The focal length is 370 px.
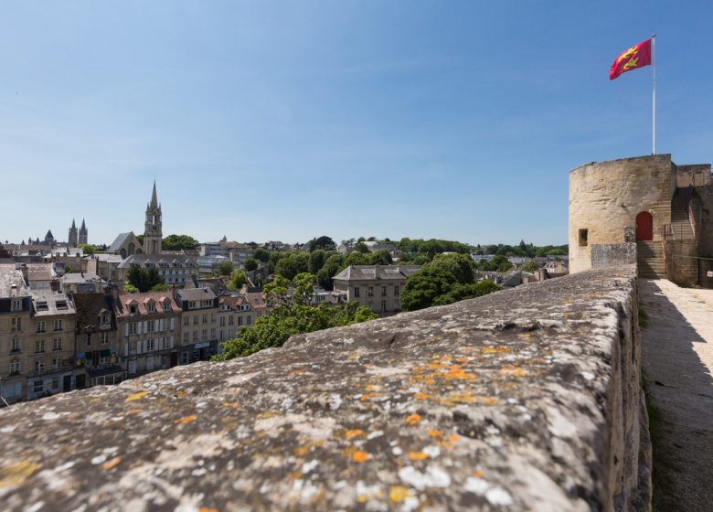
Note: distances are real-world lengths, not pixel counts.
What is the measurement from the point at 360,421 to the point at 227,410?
622 mm

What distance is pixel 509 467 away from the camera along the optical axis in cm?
101

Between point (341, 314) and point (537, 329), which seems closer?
point (537, 329)

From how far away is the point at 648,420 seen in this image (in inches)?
161

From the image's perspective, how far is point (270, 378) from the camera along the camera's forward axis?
6.46ft

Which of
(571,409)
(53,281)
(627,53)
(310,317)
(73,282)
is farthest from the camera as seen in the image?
(73,282)

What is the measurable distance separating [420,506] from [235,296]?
1767 inches

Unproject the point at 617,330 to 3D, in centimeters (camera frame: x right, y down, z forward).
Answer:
(150, 43, 212)

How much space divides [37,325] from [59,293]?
3.38 m

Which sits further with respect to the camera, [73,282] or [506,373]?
[73,282]

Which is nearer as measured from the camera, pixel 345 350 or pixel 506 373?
pixel 506 373

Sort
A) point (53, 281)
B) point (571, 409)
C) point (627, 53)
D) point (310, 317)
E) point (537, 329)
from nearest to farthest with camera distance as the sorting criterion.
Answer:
point (571, 409) → point (537, 329) → point (627, 53) → point (310, 317) → point (53, 281)

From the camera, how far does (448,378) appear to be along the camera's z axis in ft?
5.35

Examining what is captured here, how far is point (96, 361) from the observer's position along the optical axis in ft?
100.0

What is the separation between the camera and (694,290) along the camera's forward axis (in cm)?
1273

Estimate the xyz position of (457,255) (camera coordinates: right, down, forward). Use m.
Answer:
(16.91, -0.08, 61.84)

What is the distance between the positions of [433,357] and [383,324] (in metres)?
1.39

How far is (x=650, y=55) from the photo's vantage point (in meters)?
14.8

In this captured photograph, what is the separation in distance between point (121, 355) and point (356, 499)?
38109 mm

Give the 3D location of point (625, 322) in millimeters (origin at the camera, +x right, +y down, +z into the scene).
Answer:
(1903, 469, 2611)

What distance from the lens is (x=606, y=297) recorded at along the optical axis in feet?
10.6

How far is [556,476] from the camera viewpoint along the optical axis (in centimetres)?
98

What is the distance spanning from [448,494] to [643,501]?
7.92ft
